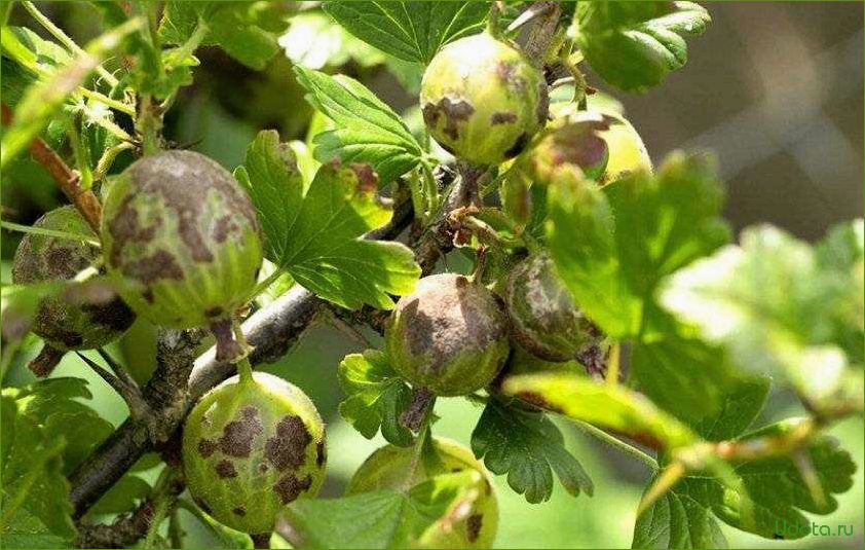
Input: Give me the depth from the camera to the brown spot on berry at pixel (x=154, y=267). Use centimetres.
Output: 20.8 cm
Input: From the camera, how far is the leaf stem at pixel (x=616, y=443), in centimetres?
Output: 25.3 cm
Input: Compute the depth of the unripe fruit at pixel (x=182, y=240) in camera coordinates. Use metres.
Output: 0.209 m
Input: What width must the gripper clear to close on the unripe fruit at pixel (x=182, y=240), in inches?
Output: 0.7 in
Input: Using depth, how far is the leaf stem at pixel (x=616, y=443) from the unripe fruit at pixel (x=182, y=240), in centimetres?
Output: 7.6 cm
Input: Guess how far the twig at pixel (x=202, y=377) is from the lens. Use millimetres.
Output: 259 mm
